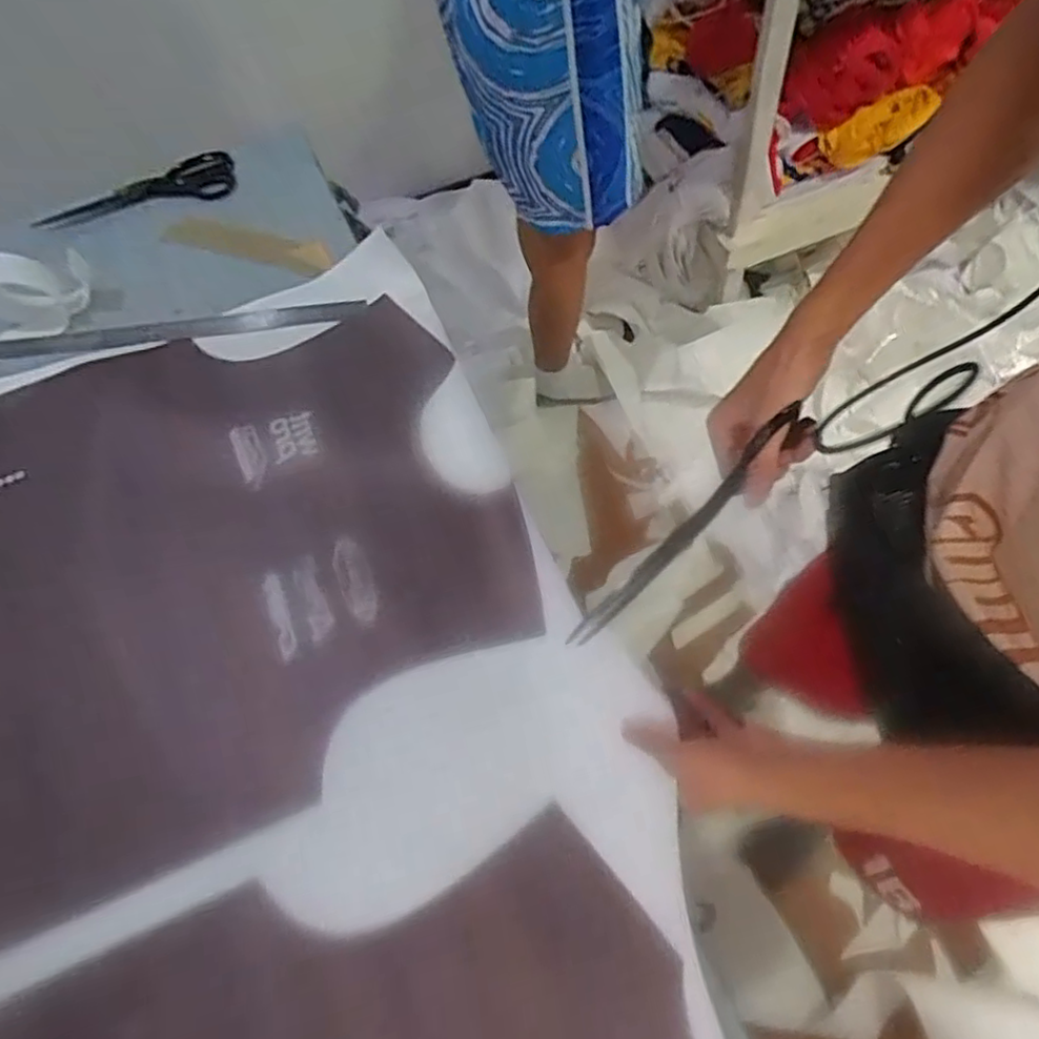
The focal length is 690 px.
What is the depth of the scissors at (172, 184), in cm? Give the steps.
Edges: (33, 226), (237, 185)
Physical size parallel to the image plane ≈ 26.9 cm
Apparent size = √((237 - 33)² + (226 - 185)²) = 208 px
Depth = focal length × physical size / apparent size = 690 × 26.9 / 208 = 89.2 cm
